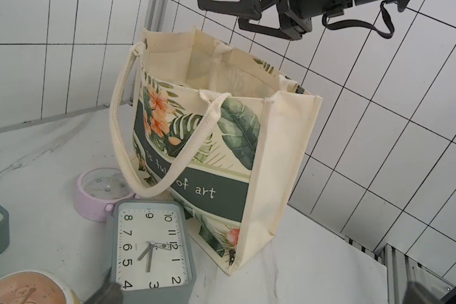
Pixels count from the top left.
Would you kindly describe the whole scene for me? A cream tote bag with a floral and leaf print and a dark green band of lettering stands on a pale, marble-look surface. In front of it are a grey-green clock with a white face and a round pinkish-purple item, with other objects partly in view at the left edge. White tiles with dark grout lines cover the walls behind, and black equipment hangs into view at the top.
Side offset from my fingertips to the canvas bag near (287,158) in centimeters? right: 4.8
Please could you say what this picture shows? The picture shows a floral-printed tote bag standing on a pale surface against white tiled walls, with a clock and a few other small items nearby.
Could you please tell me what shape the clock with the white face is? Square with rounded corners
